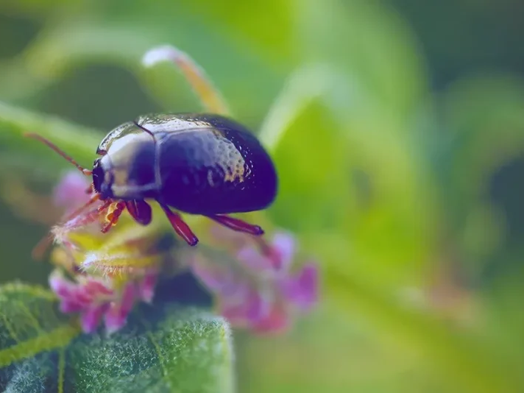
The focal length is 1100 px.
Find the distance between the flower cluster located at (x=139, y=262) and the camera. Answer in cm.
4.6

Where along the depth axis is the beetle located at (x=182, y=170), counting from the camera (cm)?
4.5

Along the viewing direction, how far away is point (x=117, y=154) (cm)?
4.5

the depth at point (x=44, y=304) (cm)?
4.6

